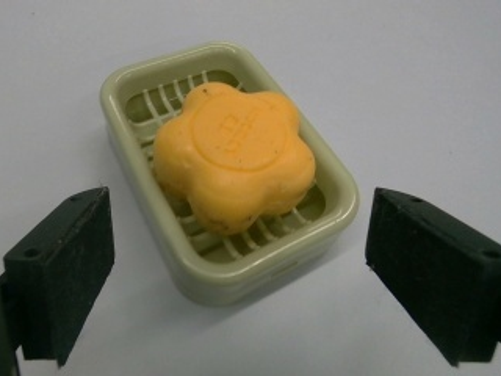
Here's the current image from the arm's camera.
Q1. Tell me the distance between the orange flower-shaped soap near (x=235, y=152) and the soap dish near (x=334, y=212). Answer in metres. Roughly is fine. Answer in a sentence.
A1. The segment joining the orange flower-shaped soap near (x=235, y=152) and the soap dish near (x=334, y=212) has a length of 0.05 m.

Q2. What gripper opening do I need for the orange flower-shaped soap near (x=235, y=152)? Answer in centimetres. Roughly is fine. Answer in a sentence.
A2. The physical width of the orange flower-shaped soap near (x=235, y=152) comes out to 6 cm.

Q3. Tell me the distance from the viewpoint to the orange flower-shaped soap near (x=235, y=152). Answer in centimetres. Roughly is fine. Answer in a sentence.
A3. The orange flower-shaped soap near (x=235, y=152) has a depth from the camera of 13 cm.

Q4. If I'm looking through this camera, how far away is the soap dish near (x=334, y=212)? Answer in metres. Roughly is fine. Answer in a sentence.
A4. Seen from the camera, the soap dish near (x=334, y=212) lies at a depth of 0.14 m.

